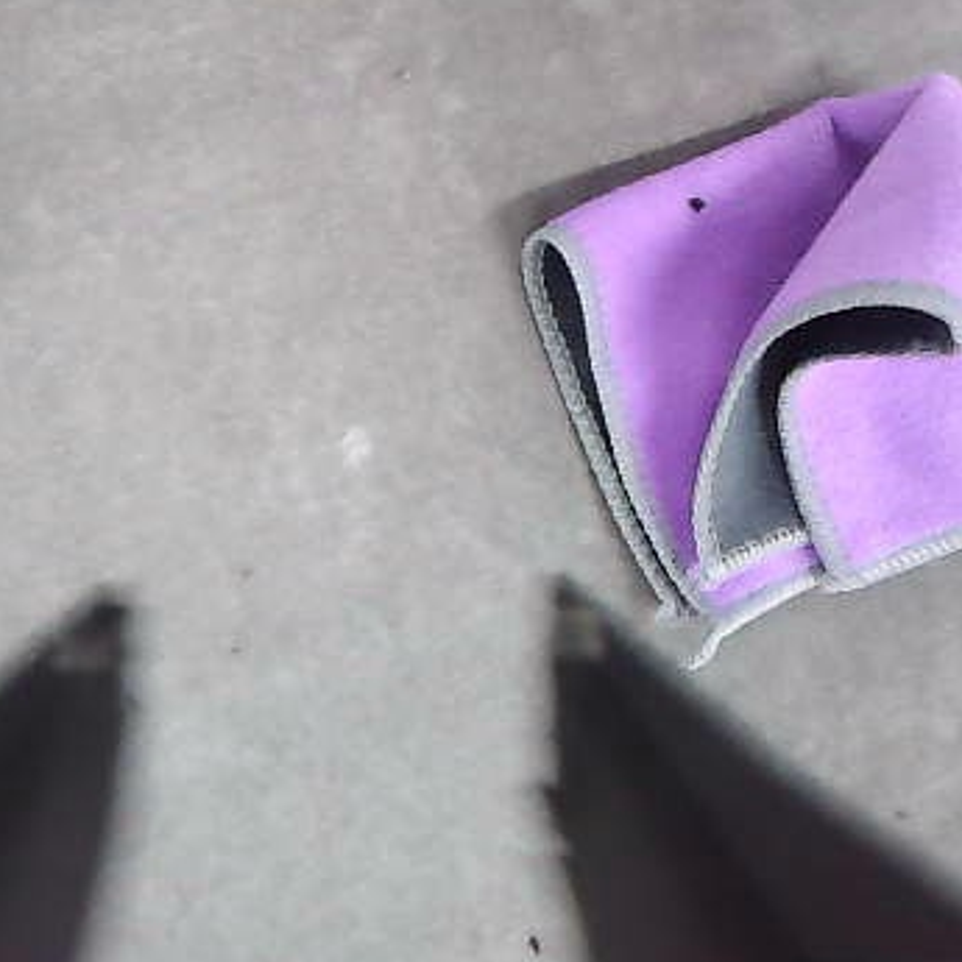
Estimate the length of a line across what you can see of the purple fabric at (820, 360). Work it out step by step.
Physical span ≈ 12.6 cm
Opposite edges: (740, 140), (896, 569)
Span in pixels = √((896 − 740)² + (569 − 140)²) = 456 px
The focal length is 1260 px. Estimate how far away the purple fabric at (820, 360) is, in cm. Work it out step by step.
Depth = focal length × physical span ÷ span in pixels = 1260 × 12.6 ÷ 456 = 34.8 cm
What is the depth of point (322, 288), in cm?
34.2
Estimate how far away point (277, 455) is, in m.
0.335
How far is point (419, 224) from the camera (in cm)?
34.9
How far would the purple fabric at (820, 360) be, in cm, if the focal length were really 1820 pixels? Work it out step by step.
Depth = focal length × physical span ÷ span in pixels = 1820 × 12.6 ÷ 456 = 50.3 cm
